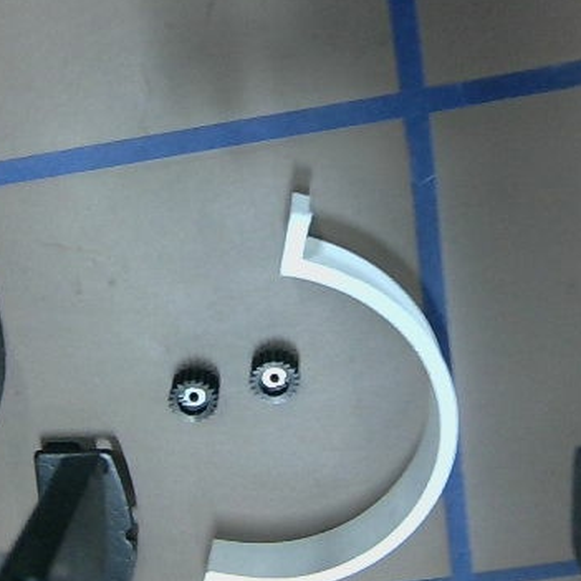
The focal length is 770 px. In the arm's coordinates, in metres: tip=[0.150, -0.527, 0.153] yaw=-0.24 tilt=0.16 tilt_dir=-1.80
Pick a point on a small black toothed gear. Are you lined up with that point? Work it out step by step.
Small black toothed gear: pixel (275, 363)
Going straight down, the gripper lands at: (308, 248)
Gap right in the picture ≈ -0.013 m
Gap up in the picture ≈ -0.059 m
Picture right, in the arm's axes = (cos(yaw), sin(yaw)) = (cos(-0.24), sin(-0.24)) = (0.971, -0.238)
Picture up, in the arm's axes = (-sin(yaw), cos(yaw)) = (0.238, 0.971)
Move = gap right × picture right + gap up × picture up = -0.013 × (0.971, -0.238) + (-0.059) × (0.238, 0.971) = (-0.027, -0.054) m
New position = tip + move = (0.150, -0.527) + (-0.027, -0.054) = (0.123, -0.581) m
Distance to move = √((-0.027)² + (-0.054)²) = 0.060 m
Lined up (within 0.02 m)? 0.060 ≥ 0.02, so no
